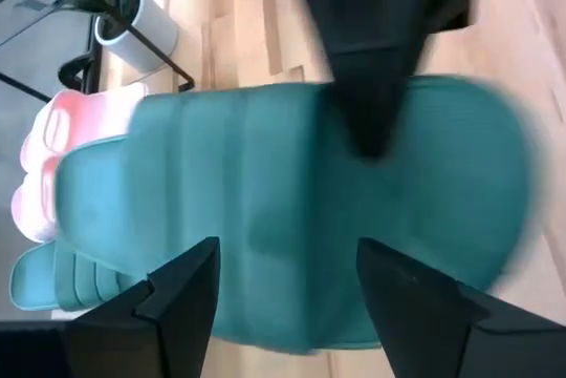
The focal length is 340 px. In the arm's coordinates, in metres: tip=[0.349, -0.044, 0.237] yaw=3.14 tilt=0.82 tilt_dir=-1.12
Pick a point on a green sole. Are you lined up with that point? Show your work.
Green sole: at (286, 200)
Going straight down, the gripper lands at: (294, 253)
Offset right in the image ~ 0.000 m
Offset up in the image ~ 0.017 m
Image right, in the arm's axes = (cos(yaw), sin(yaw)) = (cos(3.14), sin(3.14)) = (-1.000, 0.002)
Image up, in the arm's axes = (-sin(yaw), cos(yaw)) = (-0.002, -1.000)
Move = offset right * image right + offset up * image up = 0.000 * (-1.000, 0.002) + 0.017 * (-0.002, -1.000) = (0.000, -0.017) m
Target = tip + move = (0.349, -0.044) + (0.000, -0.017) = (0.349, -0.061) m
Length of the move = sqrt(0.000**2 + (-0.017)**2) = 0.017 m
Lined up (within 0.02 m)? 0.017 < 0.02, so yes
